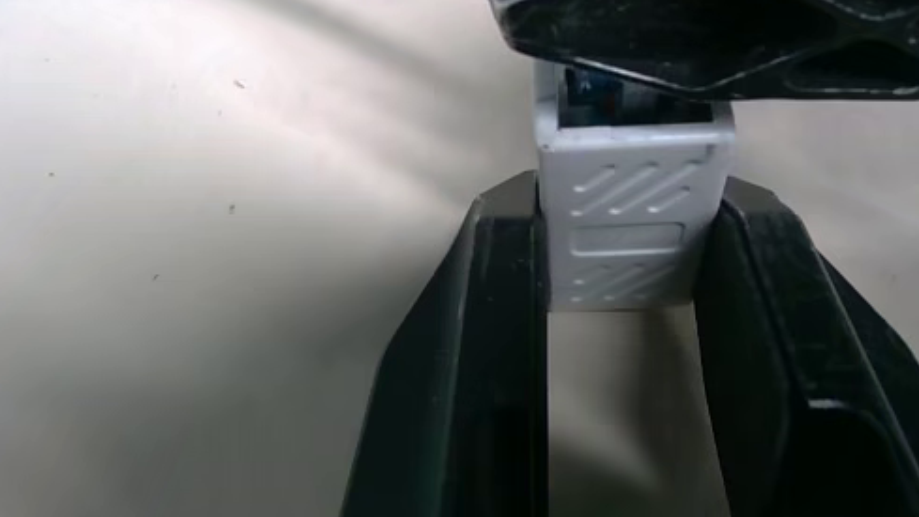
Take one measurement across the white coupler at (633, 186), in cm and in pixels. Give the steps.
True size ≈ 2.0 cm
Opposite edges: (540, 186), (722, 186)
Size in the image = 722 − 540 = 182 px
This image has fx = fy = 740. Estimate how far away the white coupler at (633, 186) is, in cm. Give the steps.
Distance = focal length × true size / size in the image = 740 × 2.0 / 182 = 8.1 cm
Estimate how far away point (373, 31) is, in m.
0.129
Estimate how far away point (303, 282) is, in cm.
10.1
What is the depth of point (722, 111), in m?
0.075
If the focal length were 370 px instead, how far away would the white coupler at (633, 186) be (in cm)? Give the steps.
Distance = focal length × true size / size in the image = 370 × 2.0 / 182 = 4.1 cm
